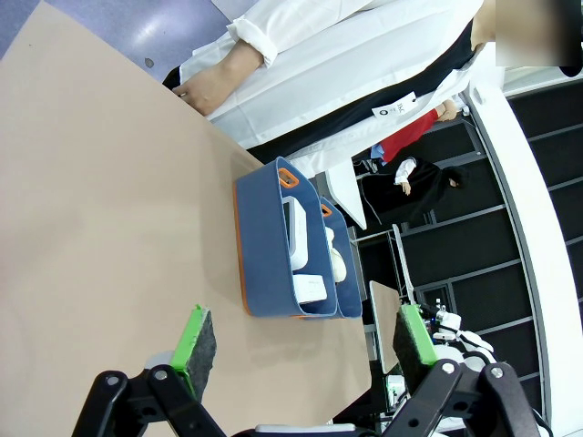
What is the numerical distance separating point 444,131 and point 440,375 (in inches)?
223.18

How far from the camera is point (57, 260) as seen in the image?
25.1 centimetres

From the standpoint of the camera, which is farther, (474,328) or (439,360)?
(474,328)

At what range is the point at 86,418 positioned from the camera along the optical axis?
6.8 cm

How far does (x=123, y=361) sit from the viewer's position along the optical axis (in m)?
0.284

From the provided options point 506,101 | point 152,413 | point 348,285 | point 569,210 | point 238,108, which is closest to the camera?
point 152,413

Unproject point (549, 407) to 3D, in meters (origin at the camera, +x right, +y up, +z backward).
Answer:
(3.834, -2.729, -3.229)

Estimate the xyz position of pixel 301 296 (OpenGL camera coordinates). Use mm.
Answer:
(16, -118, -526)

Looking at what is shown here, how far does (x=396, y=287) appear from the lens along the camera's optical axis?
4895 millimetres

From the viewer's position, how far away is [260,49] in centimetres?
54.2

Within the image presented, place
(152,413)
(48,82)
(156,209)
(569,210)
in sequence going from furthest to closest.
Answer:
(569,210)
(156,209)
(48,82)
(152,413)

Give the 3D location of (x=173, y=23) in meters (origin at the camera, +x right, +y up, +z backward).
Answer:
(-0.839, 1.428, -1.953)

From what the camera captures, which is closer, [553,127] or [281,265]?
[281,265]

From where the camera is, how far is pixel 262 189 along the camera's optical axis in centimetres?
54.8

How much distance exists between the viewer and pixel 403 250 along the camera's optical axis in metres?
4.885

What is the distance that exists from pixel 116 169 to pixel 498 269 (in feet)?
16.747

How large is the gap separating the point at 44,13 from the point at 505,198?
5353 mm

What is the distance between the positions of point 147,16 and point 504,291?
5.259 m

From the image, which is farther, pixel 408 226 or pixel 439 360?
pixel 408 226

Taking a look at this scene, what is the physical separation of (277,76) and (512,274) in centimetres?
488.9

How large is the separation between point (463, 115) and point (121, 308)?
5.727 metres

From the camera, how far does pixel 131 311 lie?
31.6 cm

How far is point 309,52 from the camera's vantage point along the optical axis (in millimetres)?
580
